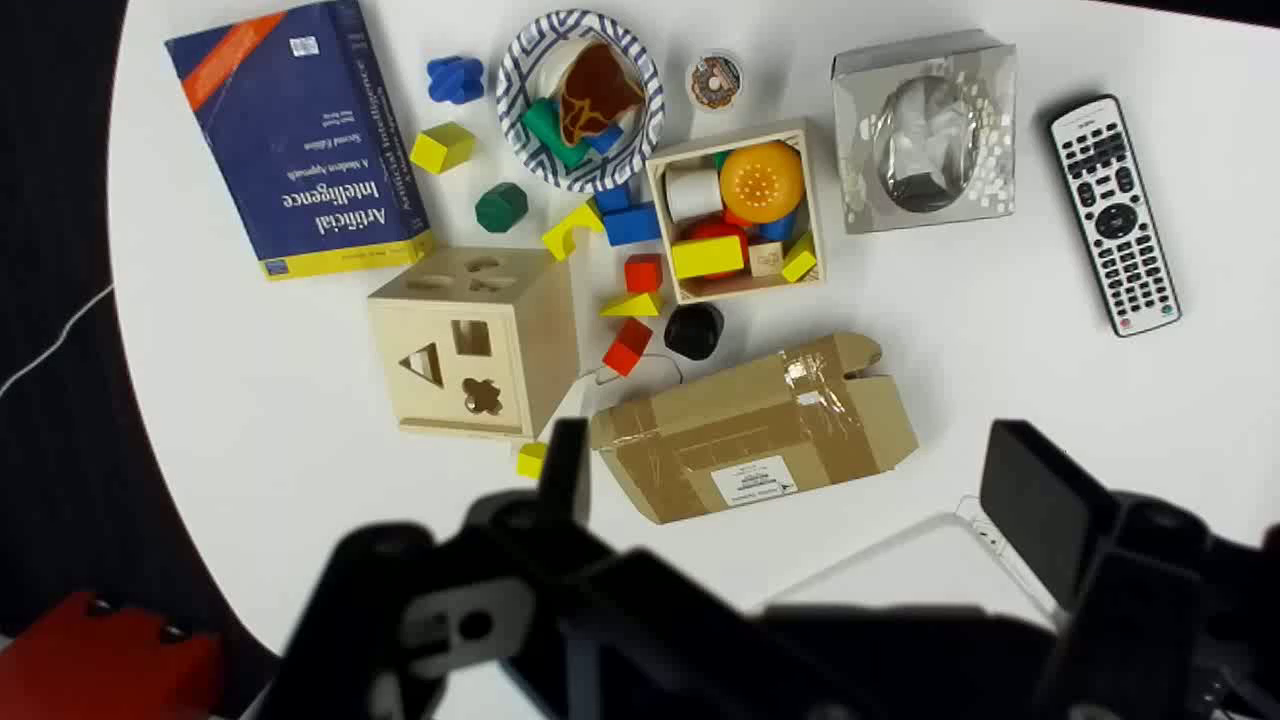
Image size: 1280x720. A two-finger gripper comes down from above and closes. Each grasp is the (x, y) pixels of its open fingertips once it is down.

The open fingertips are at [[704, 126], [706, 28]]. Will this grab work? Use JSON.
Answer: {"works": false, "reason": "blocked"}

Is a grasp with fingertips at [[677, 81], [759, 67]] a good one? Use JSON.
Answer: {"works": true}

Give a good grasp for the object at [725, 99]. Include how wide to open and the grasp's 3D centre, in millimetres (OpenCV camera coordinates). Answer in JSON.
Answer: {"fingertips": [[683, 66], [751, 92]], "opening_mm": 63, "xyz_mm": [61, -243, 631]}

